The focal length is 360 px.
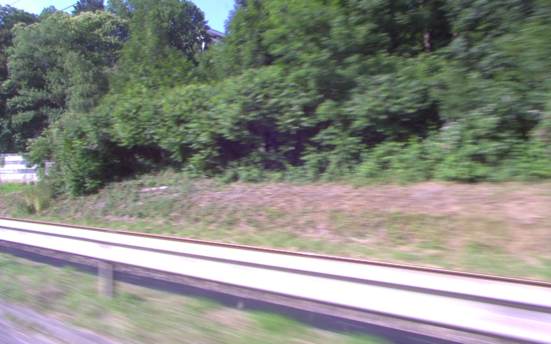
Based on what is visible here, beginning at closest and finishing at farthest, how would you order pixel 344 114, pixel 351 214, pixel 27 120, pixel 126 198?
pixel 351 214 → pixel 344 114 → pixel 126 198 → pixel 27 120

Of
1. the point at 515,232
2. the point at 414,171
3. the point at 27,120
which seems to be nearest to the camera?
the point at 515,232

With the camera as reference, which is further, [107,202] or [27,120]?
[27,120]

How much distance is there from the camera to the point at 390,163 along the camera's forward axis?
535 inches

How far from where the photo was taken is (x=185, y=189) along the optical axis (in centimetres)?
1789

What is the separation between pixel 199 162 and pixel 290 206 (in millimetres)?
6219

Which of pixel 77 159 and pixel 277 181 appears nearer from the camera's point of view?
pixel 277 181

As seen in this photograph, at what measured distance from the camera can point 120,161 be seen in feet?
71.7

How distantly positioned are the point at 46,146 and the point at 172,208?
1561 centimetres

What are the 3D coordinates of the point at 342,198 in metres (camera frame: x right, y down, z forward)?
(2.39, 0.91, 12.78)

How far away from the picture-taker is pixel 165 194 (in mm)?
17954

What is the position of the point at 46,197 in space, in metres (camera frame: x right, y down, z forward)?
(-13.36, 1.42, 21.80)

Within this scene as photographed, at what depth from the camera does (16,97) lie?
60.0m

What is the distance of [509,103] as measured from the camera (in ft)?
35.7

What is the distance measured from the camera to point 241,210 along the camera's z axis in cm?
1445

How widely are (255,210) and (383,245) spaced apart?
550cm

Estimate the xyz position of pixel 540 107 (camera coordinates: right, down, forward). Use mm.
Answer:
(8893, -2096, 11714)

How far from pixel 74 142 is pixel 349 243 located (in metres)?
17.8

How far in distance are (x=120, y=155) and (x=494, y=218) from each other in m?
20.7

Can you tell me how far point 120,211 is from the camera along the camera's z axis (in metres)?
18.1

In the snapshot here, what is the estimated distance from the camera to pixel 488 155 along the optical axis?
11524 millimetres

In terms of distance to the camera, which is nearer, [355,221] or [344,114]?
[355,221]

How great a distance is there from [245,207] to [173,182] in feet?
20.2
